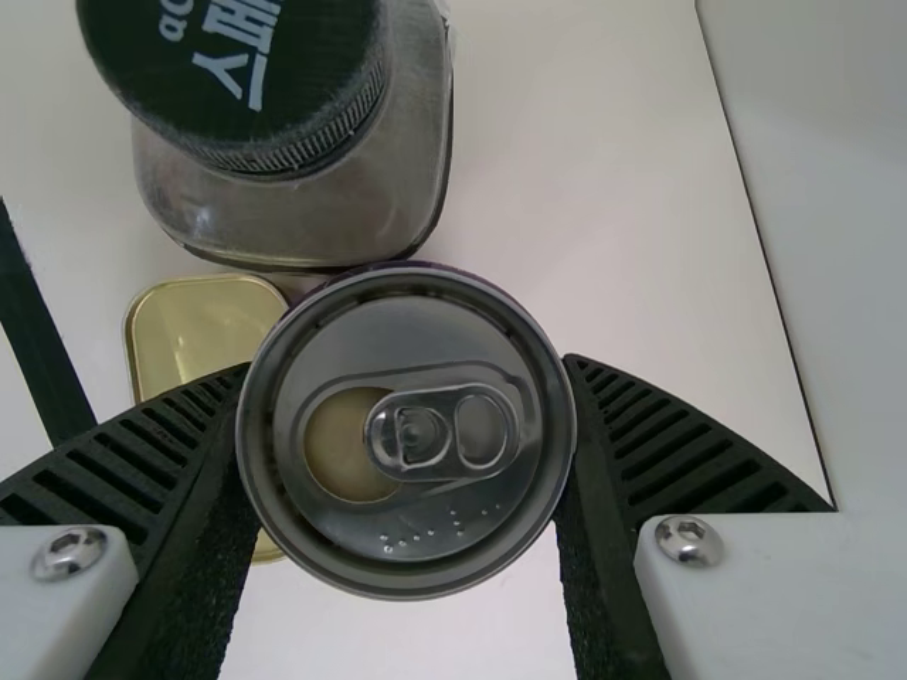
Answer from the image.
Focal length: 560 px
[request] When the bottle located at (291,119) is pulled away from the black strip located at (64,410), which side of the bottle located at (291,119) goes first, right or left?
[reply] right
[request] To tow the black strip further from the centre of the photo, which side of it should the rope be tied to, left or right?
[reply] left
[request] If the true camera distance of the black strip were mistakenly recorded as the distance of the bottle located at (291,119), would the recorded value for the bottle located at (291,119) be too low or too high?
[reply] too high
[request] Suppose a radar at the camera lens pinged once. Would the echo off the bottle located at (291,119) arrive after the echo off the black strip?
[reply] no
